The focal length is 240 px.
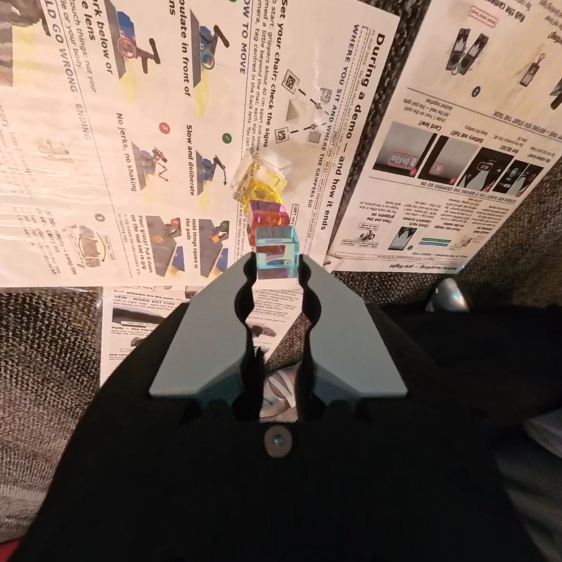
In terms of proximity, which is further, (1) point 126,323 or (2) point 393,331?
(1) point 126,323

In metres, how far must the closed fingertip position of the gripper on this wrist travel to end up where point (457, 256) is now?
0.390

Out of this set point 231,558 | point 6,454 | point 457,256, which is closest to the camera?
point 231,558

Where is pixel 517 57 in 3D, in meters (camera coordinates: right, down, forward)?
(0.226, -0.213, 0.225)

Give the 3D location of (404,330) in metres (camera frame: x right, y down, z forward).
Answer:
(0.213, 0.084, 0.406)

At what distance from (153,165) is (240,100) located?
0.317 feet

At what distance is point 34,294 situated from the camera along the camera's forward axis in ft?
0.897

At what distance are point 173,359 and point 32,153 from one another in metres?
0.245

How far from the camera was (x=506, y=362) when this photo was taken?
1.059ft

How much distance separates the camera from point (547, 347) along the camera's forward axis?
306 millimetres

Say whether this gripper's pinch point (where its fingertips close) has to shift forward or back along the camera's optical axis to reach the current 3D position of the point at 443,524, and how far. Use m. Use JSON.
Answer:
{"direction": "back", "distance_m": 0.112}

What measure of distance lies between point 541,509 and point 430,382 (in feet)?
1.710

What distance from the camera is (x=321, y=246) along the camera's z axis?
12.22 inches

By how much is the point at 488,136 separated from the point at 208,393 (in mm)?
385

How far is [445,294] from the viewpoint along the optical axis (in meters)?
0.391

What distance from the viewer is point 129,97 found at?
0.604ft

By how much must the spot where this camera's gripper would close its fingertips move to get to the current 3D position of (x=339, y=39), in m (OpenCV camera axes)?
(0.047, -0.178, 0.037)

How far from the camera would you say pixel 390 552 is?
0.037 meters

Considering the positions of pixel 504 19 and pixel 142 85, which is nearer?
pixel 142 85

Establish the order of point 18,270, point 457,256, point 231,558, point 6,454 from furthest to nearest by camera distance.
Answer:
point 6,454
point 457,256
point 18,270
point 231,558

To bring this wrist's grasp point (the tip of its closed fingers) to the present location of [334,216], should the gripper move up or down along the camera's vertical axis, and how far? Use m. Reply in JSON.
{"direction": "up", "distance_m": 0.064}

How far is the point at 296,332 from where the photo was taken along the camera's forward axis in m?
0.444

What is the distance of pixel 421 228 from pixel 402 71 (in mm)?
194

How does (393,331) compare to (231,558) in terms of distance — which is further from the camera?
(393,331)

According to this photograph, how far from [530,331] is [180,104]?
0.492 m

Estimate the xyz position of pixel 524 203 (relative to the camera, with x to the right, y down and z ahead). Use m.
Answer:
(0.368, -0.118, 0.357)

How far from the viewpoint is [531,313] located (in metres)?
0.336
